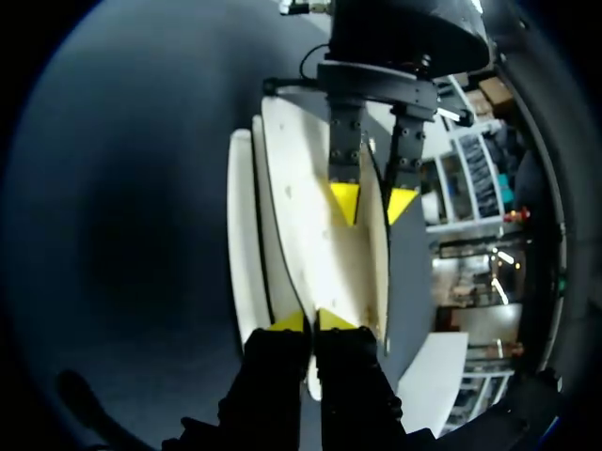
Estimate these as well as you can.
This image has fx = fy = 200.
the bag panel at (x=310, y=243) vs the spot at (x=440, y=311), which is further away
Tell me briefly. Probably the spot at (x=440, y=311).
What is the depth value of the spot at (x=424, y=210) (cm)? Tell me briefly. Close to 224.4 cm.
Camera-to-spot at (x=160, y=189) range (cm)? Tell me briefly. Roughly 10.1 cm from the viewpoint.
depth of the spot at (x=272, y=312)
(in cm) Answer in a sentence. The depth is 13.2 cm.
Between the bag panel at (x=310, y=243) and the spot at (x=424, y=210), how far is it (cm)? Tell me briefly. 258.0 cm or so.
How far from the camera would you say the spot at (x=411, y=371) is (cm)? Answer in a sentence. Its depth is about 34.6 cm.
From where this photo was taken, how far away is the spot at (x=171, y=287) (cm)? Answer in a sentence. The spot at (x=171, y=287) sits about 10.0 cm away.
